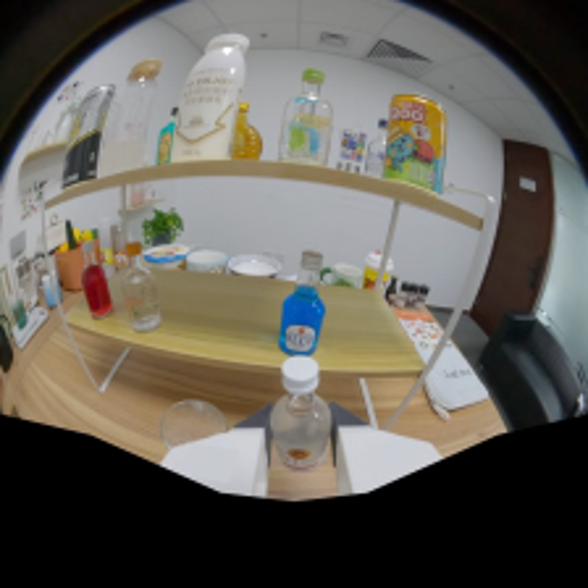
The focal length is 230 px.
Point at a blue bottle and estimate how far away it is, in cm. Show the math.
Position in the image: (303, 311)
Edges: (284, 300), (323, 306)
Size in pixels = √((323 − 284)² + (306 − 300)²) = 39 px
Physical size ≈ 3.5 cm
Depth = focal length × physical size / size in pixels = 230 × 3.5 / 39 = 20.6 cm
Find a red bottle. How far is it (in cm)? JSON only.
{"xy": [101, 292], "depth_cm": 20.5}
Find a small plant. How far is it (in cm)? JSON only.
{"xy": [169, 224], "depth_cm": 123.5}
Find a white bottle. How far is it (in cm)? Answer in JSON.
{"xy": [297, 421], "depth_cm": 9.5}
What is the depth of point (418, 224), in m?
1.908
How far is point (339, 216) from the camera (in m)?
1.899
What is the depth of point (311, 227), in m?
1.948
